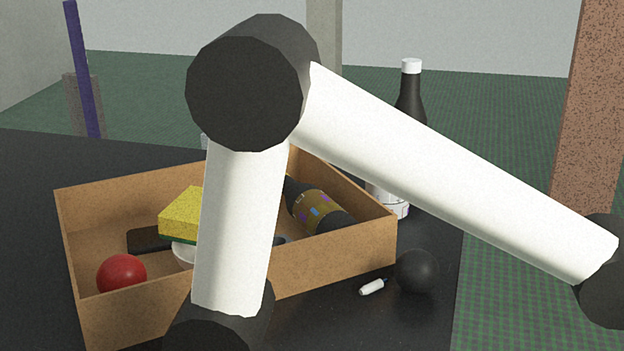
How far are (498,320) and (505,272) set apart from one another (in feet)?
1.040

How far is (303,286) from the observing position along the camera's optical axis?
72.2cm

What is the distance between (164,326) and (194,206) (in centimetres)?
17.2

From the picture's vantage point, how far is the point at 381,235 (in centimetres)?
75.0

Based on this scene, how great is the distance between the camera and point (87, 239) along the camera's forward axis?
84.4cm

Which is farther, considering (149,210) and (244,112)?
(149,210)

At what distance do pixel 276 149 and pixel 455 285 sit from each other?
405 mm

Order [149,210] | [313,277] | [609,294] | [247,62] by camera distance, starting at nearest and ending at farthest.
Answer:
[247,62], [609,294], [313,277], [149,210]

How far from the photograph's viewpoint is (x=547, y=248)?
0.513 meters

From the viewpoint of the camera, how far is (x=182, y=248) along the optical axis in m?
0.770

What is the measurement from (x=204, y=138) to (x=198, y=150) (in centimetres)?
157.3

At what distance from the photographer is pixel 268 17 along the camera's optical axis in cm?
43.5

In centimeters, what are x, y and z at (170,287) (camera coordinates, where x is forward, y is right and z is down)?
(63.4, -15.8, 12.5)

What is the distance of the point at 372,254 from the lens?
75.5cm

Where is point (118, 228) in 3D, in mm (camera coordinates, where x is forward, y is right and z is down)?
(873, -298, 81)

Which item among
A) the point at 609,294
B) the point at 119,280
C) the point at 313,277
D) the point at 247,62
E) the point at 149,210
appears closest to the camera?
the point at 247,62

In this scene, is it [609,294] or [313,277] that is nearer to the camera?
[609,294]

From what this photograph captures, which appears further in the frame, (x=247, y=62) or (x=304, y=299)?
(x=304, y=299)

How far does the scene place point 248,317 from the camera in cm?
50.1

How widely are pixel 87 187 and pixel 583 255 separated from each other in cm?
67.2

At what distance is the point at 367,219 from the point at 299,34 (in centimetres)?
43.4

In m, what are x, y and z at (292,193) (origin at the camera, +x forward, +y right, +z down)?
(0.859, -0.030, 0.028)

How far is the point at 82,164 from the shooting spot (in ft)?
3.624
